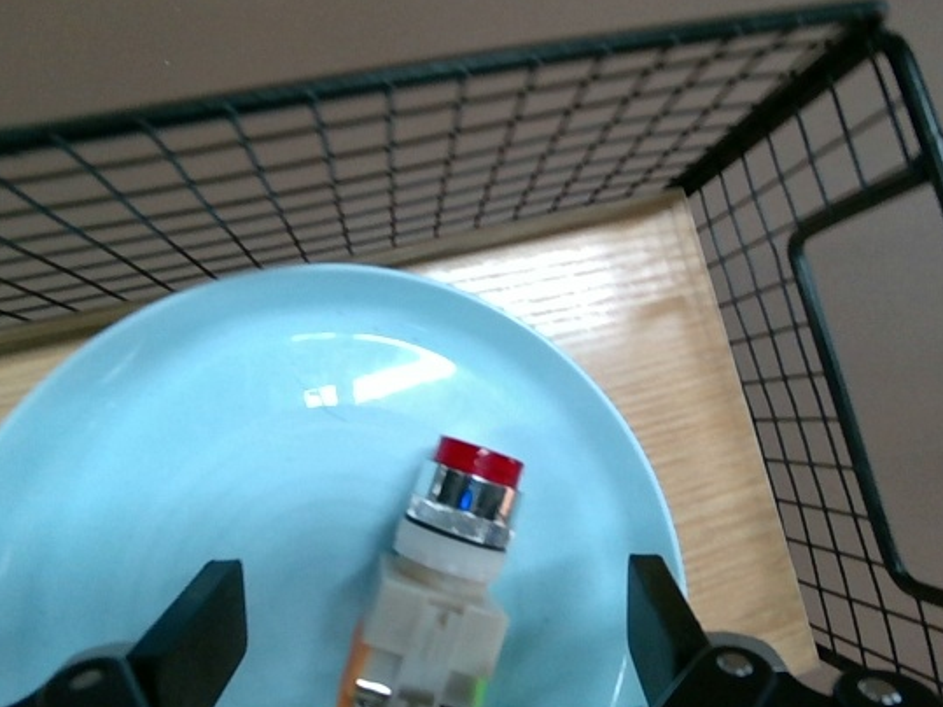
Prompt: how far forward must the claw go to be level with the red button at (436, 608)
(Unit: centimeters) Tell me briefly.
Response: Approx. 1.5 cm.

Prompt: What's the offset between my fingertips and the light blue plate at (142, 468), per axis of my own frame? (Unit: centimeters) Tell me briefly.
Response: You'd move 8.8 cm to the left, 1.6 cm up and 3.3 cm forward.

Prompt: The red button at (436, 608): lateral and vertical shift needed to align the TCP? (Unit: centimeters) Tell me briefly.
Response: Slide 0.2 cm to the left and 1.7 cm down.

